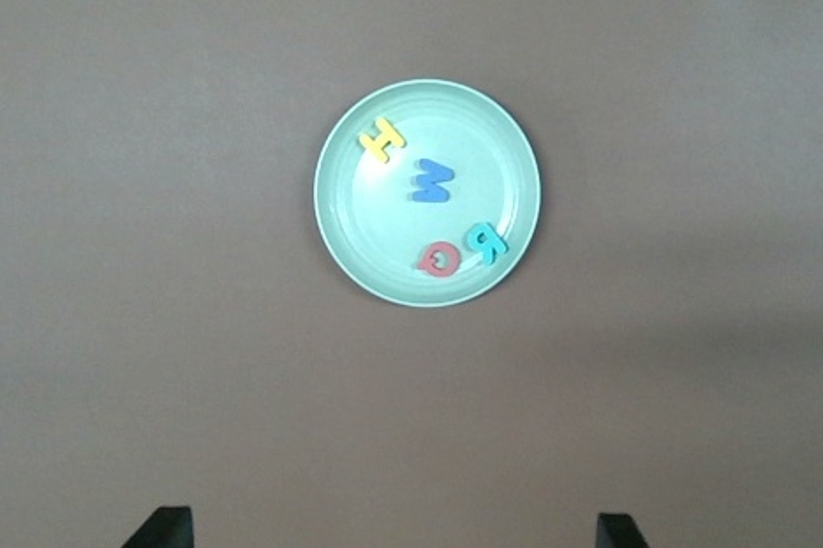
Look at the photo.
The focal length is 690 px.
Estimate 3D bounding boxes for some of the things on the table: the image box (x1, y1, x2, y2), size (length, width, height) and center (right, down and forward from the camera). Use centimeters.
- mint green plate: [314, 79, 541, 307]; [19.5, 19.4, 2.1]; [1.4, -7.1, 61.8] cm

